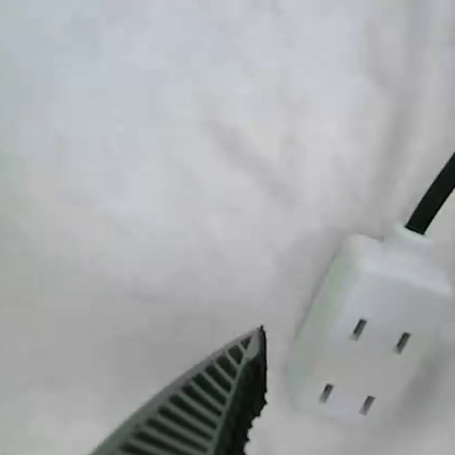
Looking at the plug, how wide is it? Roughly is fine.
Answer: 0.04m
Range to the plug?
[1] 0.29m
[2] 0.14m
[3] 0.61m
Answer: 2
